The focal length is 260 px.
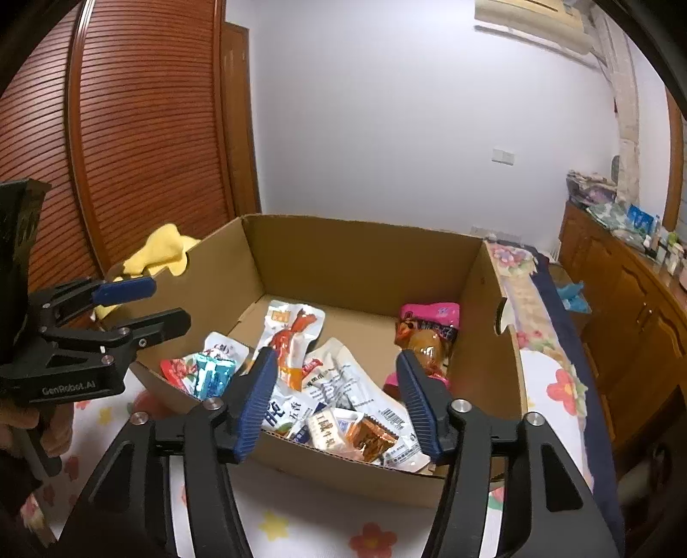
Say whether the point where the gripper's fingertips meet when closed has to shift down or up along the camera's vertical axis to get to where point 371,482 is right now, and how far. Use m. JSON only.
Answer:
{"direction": "down", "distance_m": 0.064}

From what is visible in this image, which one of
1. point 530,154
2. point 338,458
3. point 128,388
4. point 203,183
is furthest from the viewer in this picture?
point 530,154

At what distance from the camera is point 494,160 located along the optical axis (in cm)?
144.1

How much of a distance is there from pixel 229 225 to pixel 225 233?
0.01 m

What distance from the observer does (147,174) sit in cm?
69.7

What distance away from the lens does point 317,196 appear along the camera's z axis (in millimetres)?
2077

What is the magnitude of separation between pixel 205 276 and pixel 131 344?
0.589ft

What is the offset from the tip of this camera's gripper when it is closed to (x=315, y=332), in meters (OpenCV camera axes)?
(-0.026, 0.019, 0.171)

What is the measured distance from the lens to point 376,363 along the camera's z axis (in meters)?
0.27

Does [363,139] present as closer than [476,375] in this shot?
No

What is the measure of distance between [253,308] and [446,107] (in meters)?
1.79

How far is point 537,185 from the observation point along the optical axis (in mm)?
1391

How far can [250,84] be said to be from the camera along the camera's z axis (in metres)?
1.66

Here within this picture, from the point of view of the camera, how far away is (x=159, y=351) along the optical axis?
217mm

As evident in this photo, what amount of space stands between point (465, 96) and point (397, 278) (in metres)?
1.76

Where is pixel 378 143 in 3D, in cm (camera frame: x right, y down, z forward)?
(29.8, -100.1, 168.1)

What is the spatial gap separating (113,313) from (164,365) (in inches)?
3.08

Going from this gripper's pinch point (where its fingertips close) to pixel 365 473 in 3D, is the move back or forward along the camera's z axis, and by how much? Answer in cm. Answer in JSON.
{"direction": "back", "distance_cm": 3.4}

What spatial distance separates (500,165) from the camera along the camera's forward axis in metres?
1.44

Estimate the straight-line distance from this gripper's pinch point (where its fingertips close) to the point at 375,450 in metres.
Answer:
0.11

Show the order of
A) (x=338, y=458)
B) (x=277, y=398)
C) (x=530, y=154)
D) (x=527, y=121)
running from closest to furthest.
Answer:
1. (x=338, y=458)
2. (x=277, y=398)
3. (x=527, y=121)
4. (x=530, y=154)

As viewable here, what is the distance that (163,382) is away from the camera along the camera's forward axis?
12.2cm

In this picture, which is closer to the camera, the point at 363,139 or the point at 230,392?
the point at 230,392

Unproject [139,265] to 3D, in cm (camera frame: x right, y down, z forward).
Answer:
(-52.0, -4.9, 55.4)

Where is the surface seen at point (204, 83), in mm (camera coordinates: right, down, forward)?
(-567, -860, 784)

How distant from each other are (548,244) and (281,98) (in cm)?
238.9

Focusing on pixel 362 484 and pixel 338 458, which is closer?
pixel 338 458
